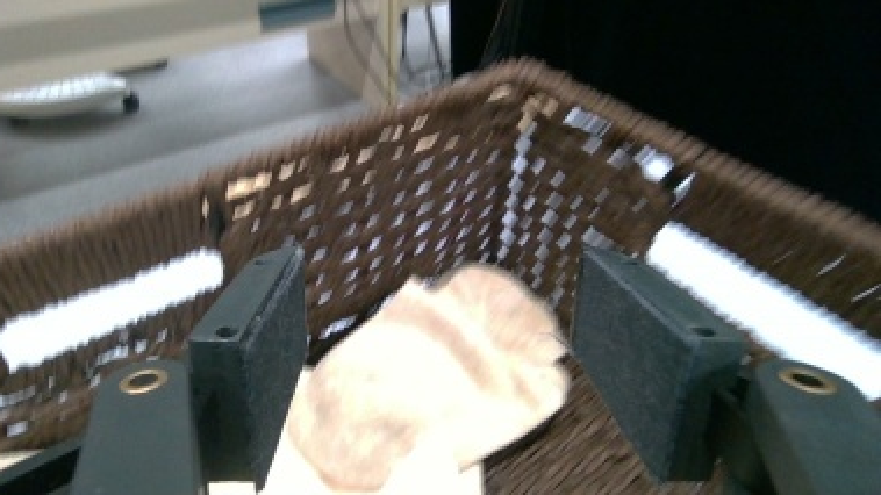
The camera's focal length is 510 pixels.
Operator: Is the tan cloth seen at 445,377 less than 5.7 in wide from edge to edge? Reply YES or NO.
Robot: YES
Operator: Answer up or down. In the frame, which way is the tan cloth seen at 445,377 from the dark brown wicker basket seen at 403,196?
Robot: Down
